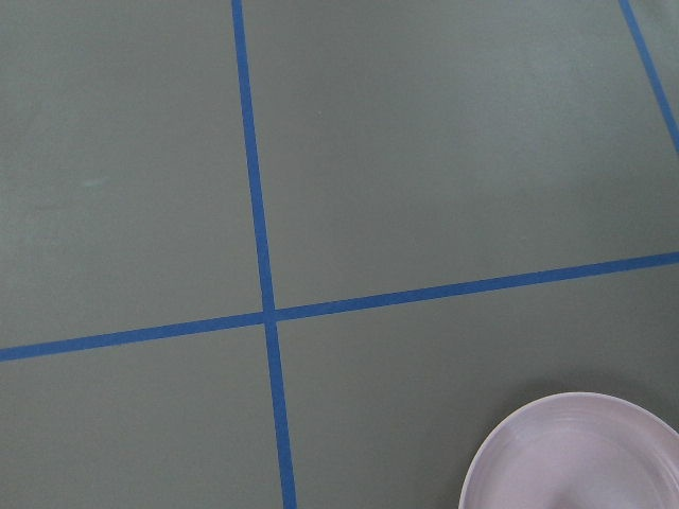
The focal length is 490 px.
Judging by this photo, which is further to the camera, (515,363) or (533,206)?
(533,206)

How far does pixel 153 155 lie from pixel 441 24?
0.31 m

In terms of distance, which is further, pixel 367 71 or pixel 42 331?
pixel 367 71

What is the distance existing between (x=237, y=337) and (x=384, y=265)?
140mm

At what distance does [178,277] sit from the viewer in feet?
1.39

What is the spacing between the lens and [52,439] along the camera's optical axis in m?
0.39

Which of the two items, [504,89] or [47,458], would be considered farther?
[504,89]

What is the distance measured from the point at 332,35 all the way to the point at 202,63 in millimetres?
132

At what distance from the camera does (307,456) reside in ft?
1.27

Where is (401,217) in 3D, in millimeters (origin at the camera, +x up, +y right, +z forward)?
(35, 56, 442)

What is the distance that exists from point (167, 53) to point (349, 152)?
0.683 ft

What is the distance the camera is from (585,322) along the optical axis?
0.42 meters

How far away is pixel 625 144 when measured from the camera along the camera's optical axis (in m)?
0.47

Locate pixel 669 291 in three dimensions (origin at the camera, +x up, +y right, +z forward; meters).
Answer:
(-0.030, 0.289, 0.429)

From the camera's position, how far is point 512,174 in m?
0.46

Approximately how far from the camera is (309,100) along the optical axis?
1.553ft

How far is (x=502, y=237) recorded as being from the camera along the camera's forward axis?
439mm

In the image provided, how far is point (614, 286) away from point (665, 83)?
0.736ft

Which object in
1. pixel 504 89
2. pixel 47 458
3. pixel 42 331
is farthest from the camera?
pixel 504 89

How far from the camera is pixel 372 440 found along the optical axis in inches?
15.37

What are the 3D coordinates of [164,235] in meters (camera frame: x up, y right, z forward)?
(0.018, -0.153, 0.433)

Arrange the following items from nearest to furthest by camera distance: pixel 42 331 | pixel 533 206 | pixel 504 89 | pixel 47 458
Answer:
1. pixel 47 458
2. pixel 42 331
3. pixel 533 206
4. pixel 504 89

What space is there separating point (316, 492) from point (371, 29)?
43.2cm
